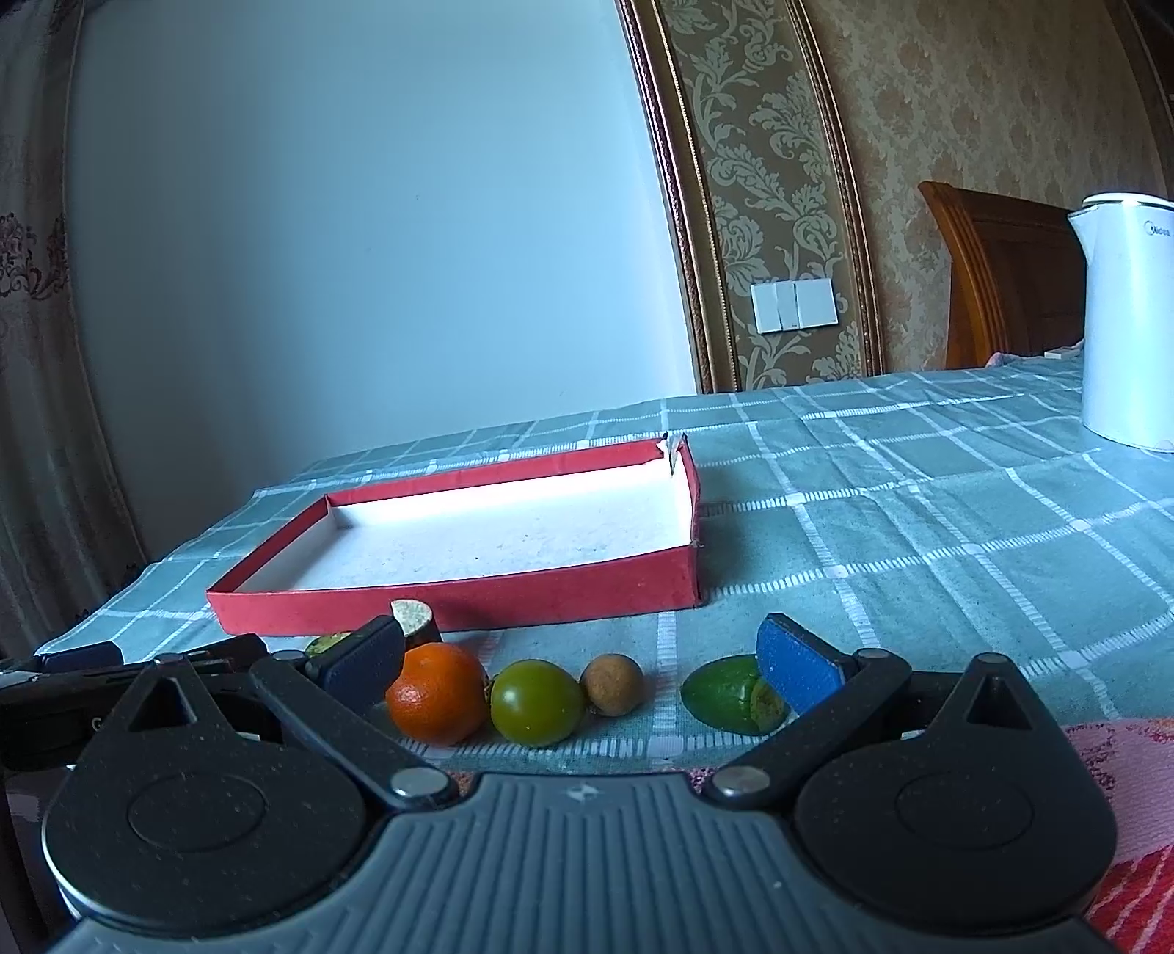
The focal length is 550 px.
Question: Is the longan too wide relative to a 0.04 m gripper opening?
Answer: Nope

Question: Would getting the empty red tray at pixel (x=454, y=606) to the green fruit at pixel (x=719, y=693) involve moving it closer to the camera or farther from the camera?
Answer: Closer

Question: Given that the green fruit at pixel (x=719, y=693) won't move, must the empty red tray at pixel (x=454, y=606) go left or right to reach it?
Answer: Right

Question: Compared with the green fruit at pixel (x=719, y=693), is the green tomato at pixel (x=536, y=700) on the right or the left in the picture?
Answer: Left

